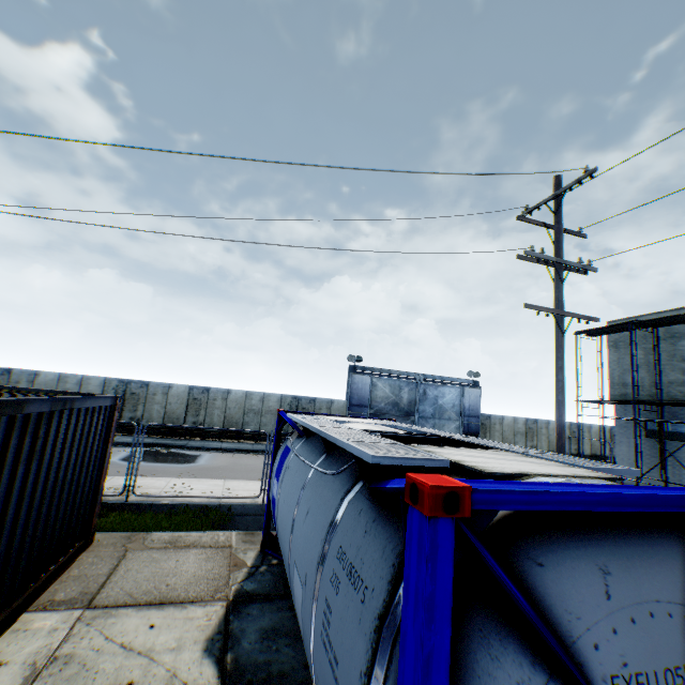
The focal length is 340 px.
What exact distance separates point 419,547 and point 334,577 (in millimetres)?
1599

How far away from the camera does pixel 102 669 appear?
4.01 meters

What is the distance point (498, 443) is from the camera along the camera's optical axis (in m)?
4.73

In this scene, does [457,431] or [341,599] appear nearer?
[341,599]

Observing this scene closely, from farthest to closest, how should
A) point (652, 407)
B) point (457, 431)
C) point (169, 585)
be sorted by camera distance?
point (457, 431) → point (652, 407) → point (169, 585)

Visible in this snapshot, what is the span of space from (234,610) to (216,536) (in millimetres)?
2891

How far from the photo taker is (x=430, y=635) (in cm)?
143

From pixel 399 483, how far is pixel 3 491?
4.94 m

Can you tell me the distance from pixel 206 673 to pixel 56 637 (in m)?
2.11

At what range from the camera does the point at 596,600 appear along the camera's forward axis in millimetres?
1814

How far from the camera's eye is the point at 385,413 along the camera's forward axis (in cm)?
2638

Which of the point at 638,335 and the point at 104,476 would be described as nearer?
the point at 104,476

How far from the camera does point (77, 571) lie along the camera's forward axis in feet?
19.6

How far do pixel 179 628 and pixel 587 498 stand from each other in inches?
223

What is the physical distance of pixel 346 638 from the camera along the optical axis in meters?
2.26

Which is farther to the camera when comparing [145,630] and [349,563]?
[145,630]

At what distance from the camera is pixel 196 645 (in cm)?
452

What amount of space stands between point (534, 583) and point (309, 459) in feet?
11.9

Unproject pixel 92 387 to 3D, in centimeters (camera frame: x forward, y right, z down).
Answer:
(2125, -1551, 282)

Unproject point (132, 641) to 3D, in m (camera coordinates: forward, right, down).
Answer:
(4.48, -2.75, 3.92)

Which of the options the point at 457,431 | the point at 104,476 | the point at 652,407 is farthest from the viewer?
the point at 457,431

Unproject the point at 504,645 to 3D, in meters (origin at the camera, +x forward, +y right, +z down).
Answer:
(1.68, 0.80, 1.49)

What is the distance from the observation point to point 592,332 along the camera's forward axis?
69.2ft
